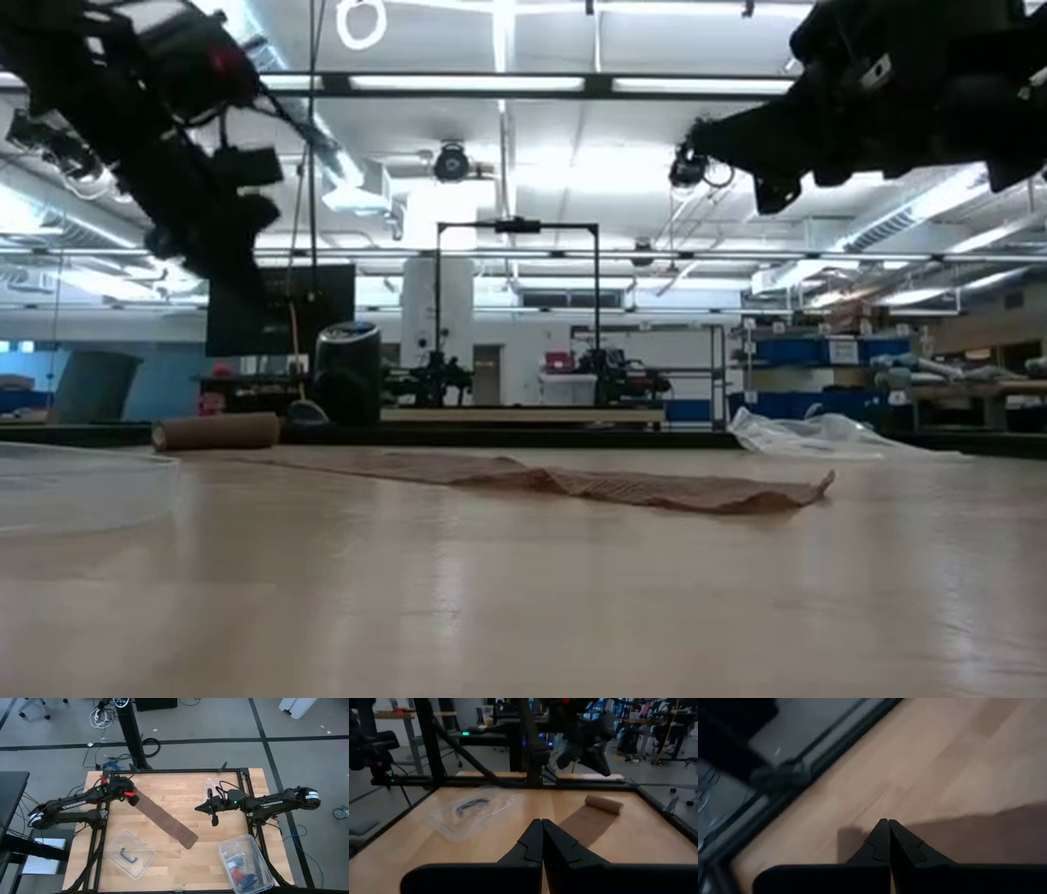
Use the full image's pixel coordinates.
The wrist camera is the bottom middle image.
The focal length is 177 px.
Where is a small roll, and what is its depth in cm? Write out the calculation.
Location: (602, 804)
Endpoints: (586, 798), (621, 809)
Span in pixels = sqrt((621 - 586)^2 + (809 - 798)^2) = 37 px
Actual span: about 10.4 cm
Depth = focal length * actual span / span in pixels = 177 * 10.4 / 37 = 49.8 cm
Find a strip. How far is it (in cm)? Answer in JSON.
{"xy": [588, 820], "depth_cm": 47.0}
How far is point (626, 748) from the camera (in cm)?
435.8
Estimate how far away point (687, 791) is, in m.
2.45
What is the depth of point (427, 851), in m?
0.37
